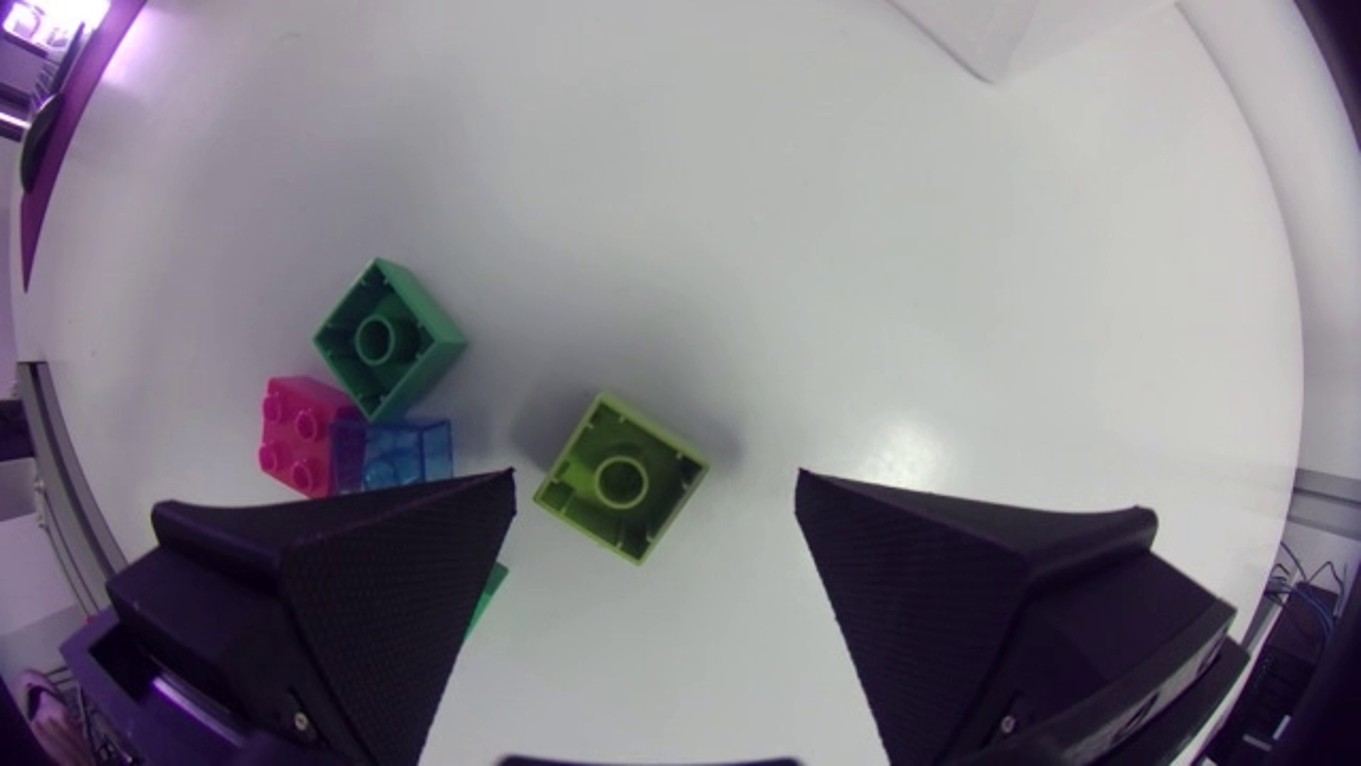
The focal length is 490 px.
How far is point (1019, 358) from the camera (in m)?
0.136
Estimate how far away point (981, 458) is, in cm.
13.6
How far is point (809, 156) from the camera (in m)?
0.135
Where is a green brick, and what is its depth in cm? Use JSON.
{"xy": [626, 475], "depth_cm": 12.0}
